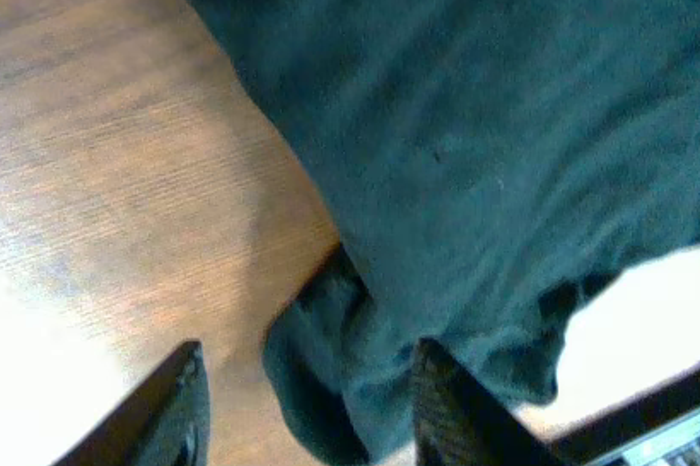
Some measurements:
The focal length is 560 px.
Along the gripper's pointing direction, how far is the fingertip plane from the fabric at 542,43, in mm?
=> 73 millimetres
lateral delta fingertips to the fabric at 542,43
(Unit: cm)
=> 6.0 centimetres right
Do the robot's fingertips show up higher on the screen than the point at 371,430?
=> yes
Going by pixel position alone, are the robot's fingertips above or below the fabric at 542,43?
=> below
